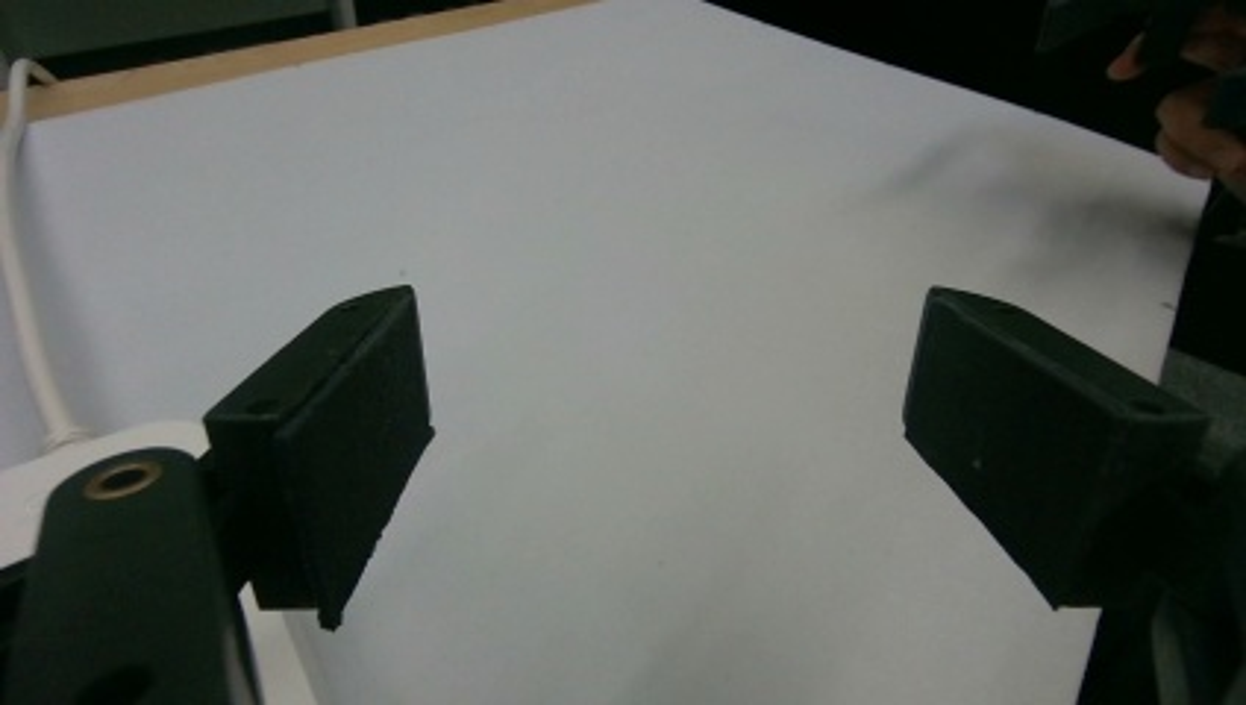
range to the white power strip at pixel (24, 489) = 6.1 inches
